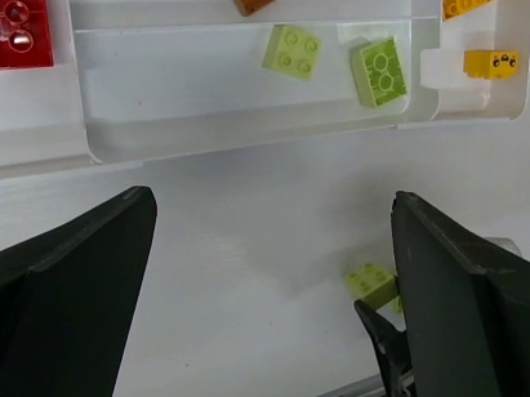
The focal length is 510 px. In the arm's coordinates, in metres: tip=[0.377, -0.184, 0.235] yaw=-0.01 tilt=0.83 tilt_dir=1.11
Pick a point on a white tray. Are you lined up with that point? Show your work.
White tray: at (172, 77)
Where the gripper would land if it went straight down: (143, 124)
Error right in the image ≈ 0.020 m
Error up in the image ≈ 0.031 m
Image right, in the arm's axes = (cos(yaw), sin(yaw)) = (cos(-0.01), sin(-0.01)) = (1.000, -0.010)
Image up, in the arm's axes = (-sin(yaw), cos(yaw)) = (0.010, 1.000)
Move = error right * image right + error up * image up = 0.020 * (1.000, -0.010) + 0.031 * (0.010, 1.000) = (0.020, 0.031) m
Target = tip + move = (0.377, -0.184) + (0.020, 0.031) = (0.397, -0.153) m
Distance to move = sqrt(0.020^2 + 0.031^2) = 0.037 m
Lined up (within 0.02 m)? 0.037 >= 0.02, so no
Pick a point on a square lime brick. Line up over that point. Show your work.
Square lime brick: at (292, 54)
Where the gripper would land if it went straight down: (143, 124)
Error right in the image ≈ 0.101 m
Error up in the image ≈ 0.048 m
Image right, in the arm's axes = (cos(yaw), sin(yaw)) = (cos(-0.01), sin(-0.01)) = (1.000, -0.010)
Image up, in the arm's axes = (-sin(yaw), cos(yaw)) = (0.010, 1.000)
Move = error right * image right + error up * image up = 0.101 * (1.000, -0.010) + 0.048 * (0.010, 1.000) = (0.101, 0.047) m
Target = tip + move = (0.377, -0.184) + (0.101, 0.047) = (0.478, -0.137) m
Distance to move = sqrt(0.101^2 + 0.047^2) = 0.111 m
Lined up before the move (within 0.02 m)? 0.111 >= 0.02, so no
